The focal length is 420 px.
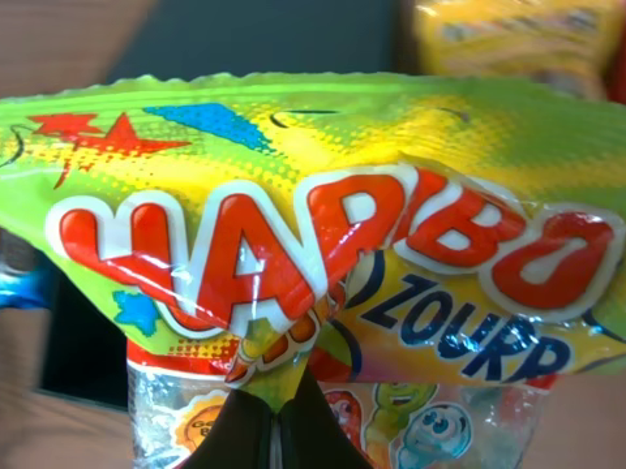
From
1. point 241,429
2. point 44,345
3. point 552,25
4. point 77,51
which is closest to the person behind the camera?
point 241,429

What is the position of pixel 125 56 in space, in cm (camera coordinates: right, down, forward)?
(-14.2, -13.5, 30.6)

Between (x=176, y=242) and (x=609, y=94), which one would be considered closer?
(x=176, y=242)

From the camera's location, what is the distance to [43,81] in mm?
382

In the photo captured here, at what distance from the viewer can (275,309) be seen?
0.076 m

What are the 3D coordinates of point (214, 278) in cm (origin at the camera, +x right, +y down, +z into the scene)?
(-1.8, 0.8, 7.6)

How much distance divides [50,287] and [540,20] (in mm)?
401

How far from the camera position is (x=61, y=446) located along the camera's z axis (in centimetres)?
32.1

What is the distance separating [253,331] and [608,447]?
276 millimetres

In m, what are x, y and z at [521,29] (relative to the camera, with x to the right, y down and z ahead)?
(0.130, -0.129, 0.279)

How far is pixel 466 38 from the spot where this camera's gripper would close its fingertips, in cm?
27.6

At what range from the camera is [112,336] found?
1.013 feet

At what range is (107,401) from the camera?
243 millimetres

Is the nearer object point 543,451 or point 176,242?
point 176,242

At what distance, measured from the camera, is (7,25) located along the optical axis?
40.4 centimetres

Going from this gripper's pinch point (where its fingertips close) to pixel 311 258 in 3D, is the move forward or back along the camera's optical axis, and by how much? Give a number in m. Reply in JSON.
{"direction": "back", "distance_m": 0.017}

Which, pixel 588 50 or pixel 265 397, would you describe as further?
pixel 588 50

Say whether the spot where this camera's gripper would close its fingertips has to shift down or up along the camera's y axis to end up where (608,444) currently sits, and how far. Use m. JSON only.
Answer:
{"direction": "down", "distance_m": 0.086}

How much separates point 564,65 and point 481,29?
55 millimetres

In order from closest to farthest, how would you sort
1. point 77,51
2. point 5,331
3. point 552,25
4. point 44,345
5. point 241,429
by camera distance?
1. point 241,429
2. point 44,345
3. point 552,25
4. point 5,331
5. point 77,51

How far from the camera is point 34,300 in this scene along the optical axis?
1.045 feet

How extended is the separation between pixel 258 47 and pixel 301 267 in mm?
249

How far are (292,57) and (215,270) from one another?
0.750 feet

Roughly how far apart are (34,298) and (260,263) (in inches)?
12.82

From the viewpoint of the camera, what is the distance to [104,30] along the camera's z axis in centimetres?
37.7

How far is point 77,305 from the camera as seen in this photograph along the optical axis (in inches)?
10.76

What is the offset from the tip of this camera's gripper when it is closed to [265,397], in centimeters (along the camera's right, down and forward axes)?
(0.2, -0.5, -2.0)
